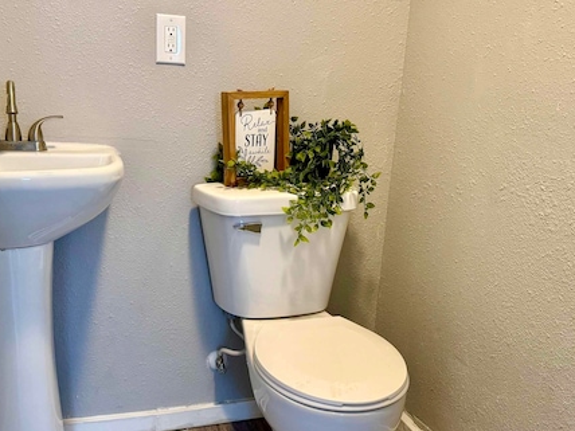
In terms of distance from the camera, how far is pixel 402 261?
1.58 meters

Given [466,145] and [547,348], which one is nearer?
[547,348]

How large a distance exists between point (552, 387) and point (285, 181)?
0.76 meters

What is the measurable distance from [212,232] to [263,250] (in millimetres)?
150

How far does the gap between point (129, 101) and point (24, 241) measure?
18.1 inches

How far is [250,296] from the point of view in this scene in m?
1.38

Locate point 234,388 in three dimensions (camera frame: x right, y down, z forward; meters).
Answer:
(-0.17, 0.54, 1.64)

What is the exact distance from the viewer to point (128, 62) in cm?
132

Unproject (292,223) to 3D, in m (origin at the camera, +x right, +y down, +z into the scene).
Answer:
(0.01, 0.02, 1.35)

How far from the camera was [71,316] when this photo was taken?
4.65 feet

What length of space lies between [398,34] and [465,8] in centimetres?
25

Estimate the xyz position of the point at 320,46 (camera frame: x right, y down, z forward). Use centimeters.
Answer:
(9, -46, 149)

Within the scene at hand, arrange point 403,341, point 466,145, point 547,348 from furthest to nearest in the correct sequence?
point 403,341, point 466,145, point 547,348

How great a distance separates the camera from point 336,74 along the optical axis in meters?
1.52

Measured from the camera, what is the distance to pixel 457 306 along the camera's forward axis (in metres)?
1.35

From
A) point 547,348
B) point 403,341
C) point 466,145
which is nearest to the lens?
point 547,348

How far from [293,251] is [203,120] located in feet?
1.39

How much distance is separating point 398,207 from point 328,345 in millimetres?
538

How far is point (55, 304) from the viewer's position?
140 centimetres

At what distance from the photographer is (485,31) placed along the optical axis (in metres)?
1.26

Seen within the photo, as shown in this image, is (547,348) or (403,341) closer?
(547,348)

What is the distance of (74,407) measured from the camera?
4.83ft

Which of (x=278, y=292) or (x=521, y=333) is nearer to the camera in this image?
(x=521, y=333)
